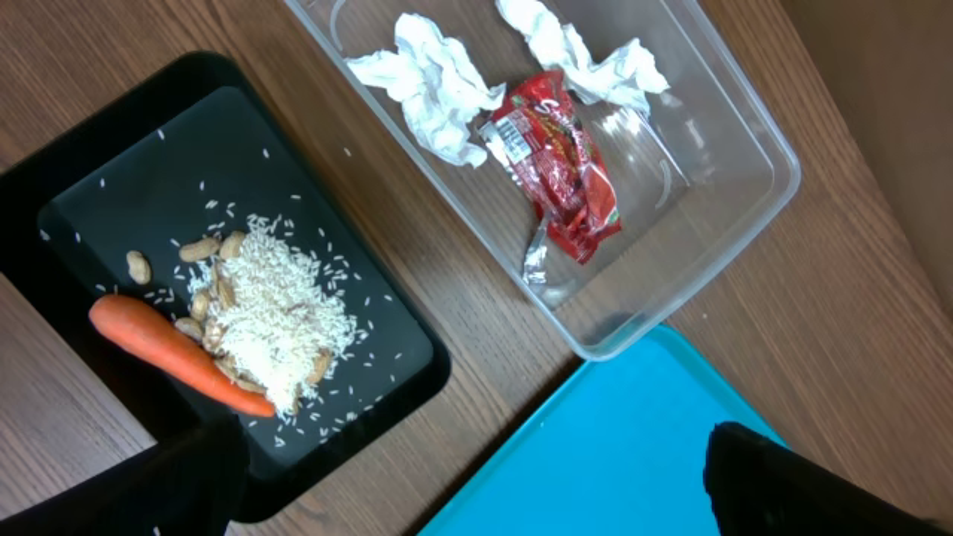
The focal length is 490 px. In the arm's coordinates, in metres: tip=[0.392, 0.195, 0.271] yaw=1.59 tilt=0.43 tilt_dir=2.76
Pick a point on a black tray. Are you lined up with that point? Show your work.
Black tray: pixel (183, 146)
Going straight down, the gripper lands at: (413, 289)
Error right in the picture ≈ -0.157 m
Error up in the picture ≈ 0.100 m
Picture right, in the arm's axes = (cos(yaw), sin(yaw)) = (cos(1.59), sin(1.59)) = (-0.019, 1.000)
Picture up, in the arm's axes = (-sin(yaw), cos(yaw)) = (-1.000, -0.019)
Move = error right × picture right + error up × picture up = -0.157 × (-0.019, 1.000) + 0.100 × (-1.000, -0.019) = (-0.097, -0.159) m
New position = tip + move = (0.392, 0.195) + (-0.097, -0.159) = (0.295, 0.036) m
Distance to move = √((-0.097)² + (-0.159)²) = 0.186 m
Lined up (within 0.02 m)? 0.186 ≥ 0.02, so no
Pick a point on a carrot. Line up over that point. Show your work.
Carrot: pixel (130, 322)
Going straight down, the gripper lands at: (413, 289)
Error right in the picture ≈ -0.182 m
Error up in the picture ≈ -0.018 m
Picture right, in the arm's axes = (cos(yaw), sin(yaw)) = (cos(1.59), sin(1.59)) = (-0.019, 1.000)
Picture up, in the arm's axes = (-sin(yaw), cos(yaw)) = (-1.000, -0.019)
Move = error right × picture right + error up × picture up = -0.182 × (-0.019, 1.000) + (-0.018) × (-1.000, -0.019) = (0.021, -0.182) m
New position = tip + move = (0.392, 0.195) + (0.021, -0.182) = (0.413, 0.013) m
Distance to move = √(0.021² + (-0.182)²) = 0.183 m
Lined up before the move (within 0.02 m)? 0.183 ≥ 0.02, so no
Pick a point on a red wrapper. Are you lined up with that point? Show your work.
Red wrapper: pixel (538, 139)
Going straight down, the gripper lands at: (413, 289)
Error right in the picture ≈ 0.087 m
Error up in the picture ≈ 0.111 m
Picture right, in the arm's axes = (cos(yaw), sin(yaw)) = (cos(1.59), sin(1.59)) = (-0.019, 1.000)
Picture up, in the arm's axes = (-sin(yaw), cos(yaw)) = (-1.000, -0.019)
Move = error right × picture right + error up × picture up = 0.087 × (-0.019, 1.000) + 0.111 × (-1.000, -0.019) = (-0.113, 0.085) m
New position = tip + move = (0.392, 0.195) + (-0.113, 0.085) = (0.279, 0.280) m
Distance to move = √((-0.113)² + 0.085²) = 0.141 m
Lined up (within 0.02 m)? 0.141 ≥ 0.02, so no
